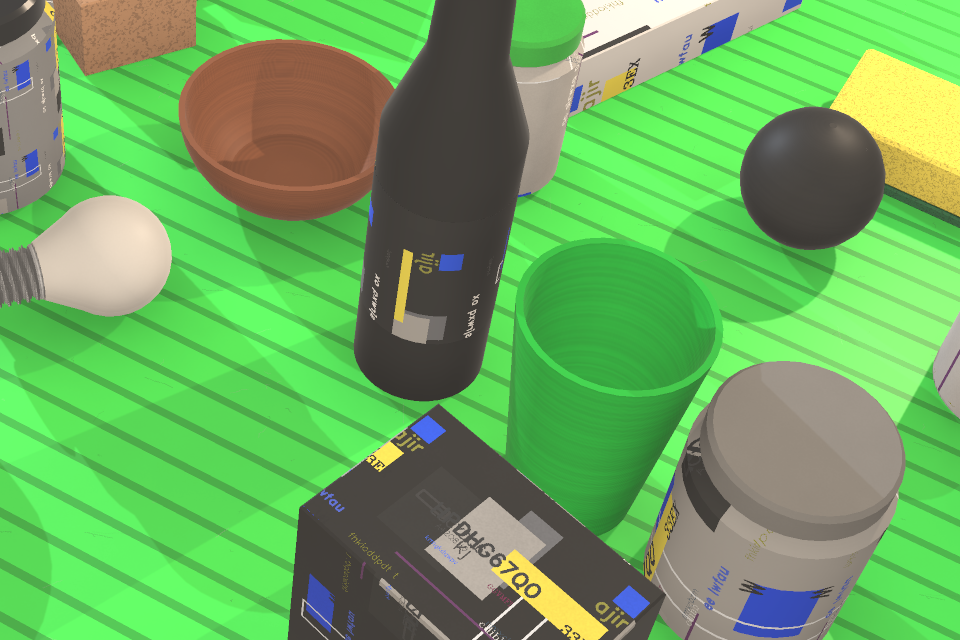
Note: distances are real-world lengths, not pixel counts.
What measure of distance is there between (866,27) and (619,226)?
0.245 m

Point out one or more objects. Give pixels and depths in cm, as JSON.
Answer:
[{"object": "jar", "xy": [774, 505], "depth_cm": 58.3}, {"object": "cup", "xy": [611, 342], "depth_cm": 68.4}]

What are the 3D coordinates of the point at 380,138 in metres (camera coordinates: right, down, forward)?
(-0.039, -0.072, 0.640)

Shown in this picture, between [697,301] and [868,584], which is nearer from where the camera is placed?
[697,301]

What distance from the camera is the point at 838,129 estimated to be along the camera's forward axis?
0.781m

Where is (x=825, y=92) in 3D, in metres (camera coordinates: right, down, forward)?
(0.195, -0.128, 0.912)

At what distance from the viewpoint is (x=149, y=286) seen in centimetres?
71.2

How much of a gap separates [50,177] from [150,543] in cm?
20.5

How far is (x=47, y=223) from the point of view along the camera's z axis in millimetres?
768

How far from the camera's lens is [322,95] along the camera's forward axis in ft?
2.696

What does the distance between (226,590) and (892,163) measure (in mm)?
418

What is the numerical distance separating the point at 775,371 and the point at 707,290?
1.65 inches

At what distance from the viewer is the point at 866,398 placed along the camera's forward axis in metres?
0.623

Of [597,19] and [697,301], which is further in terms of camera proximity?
[597,19]

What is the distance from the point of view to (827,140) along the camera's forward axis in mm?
776

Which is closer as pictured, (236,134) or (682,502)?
(682,502)

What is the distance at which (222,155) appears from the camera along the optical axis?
31.55 inches

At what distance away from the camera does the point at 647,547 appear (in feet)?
2.220
